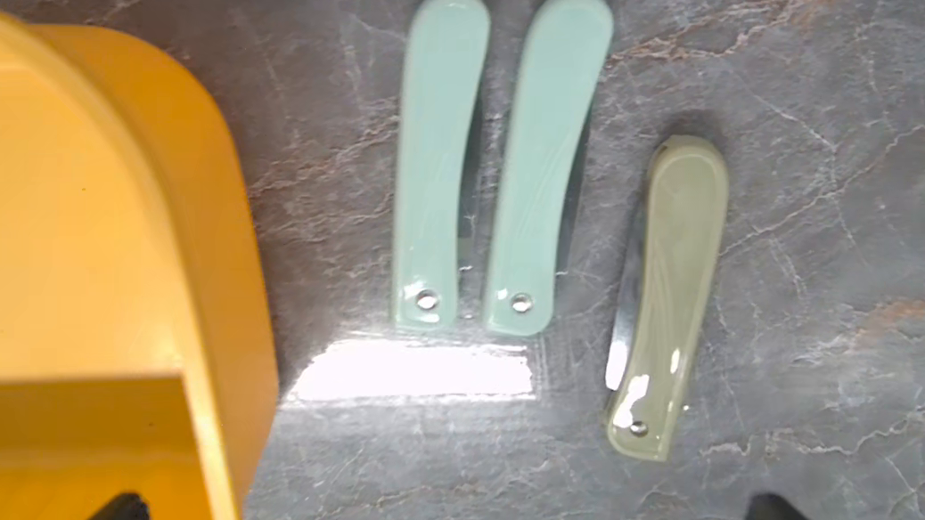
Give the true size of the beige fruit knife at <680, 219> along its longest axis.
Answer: ~3.9 inches
